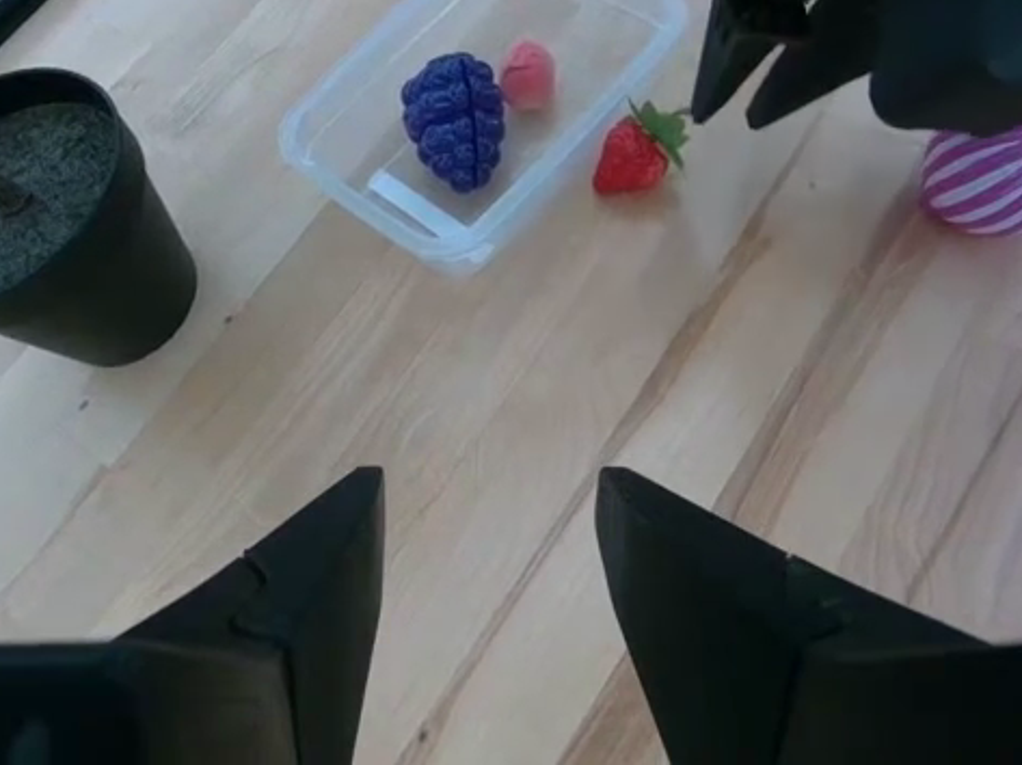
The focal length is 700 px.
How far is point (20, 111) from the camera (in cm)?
31.2
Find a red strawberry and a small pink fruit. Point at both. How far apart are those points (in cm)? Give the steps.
Red strawberry: pixel (644, 139), depth ≈ 31.3 cm
Small pink fruit: pixel (528, 70), depth ≈ 34.2 cm
Gap across the image ≈ 6.5 cm
Depth gap = 34.2 - 31.3 = 2.9 cm
Total distance = √(gap across the image² + depth gap²) = √(6.5² + 2.9²) = 7.1 cm
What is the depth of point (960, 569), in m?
0.25
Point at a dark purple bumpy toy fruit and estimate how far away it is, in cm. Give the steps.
Location: (452, 94)
Opposite edges: (436, 58), (479, 187)
Apparent span = √((479 - 436)² + (187 - 58)²) = 136 px
True span ≈ 6.2 cm
Depth = focal length × true span / apparent span = 700 × 6.2 / 136 = 31.9 cm
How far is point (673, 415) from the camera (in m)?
0.29
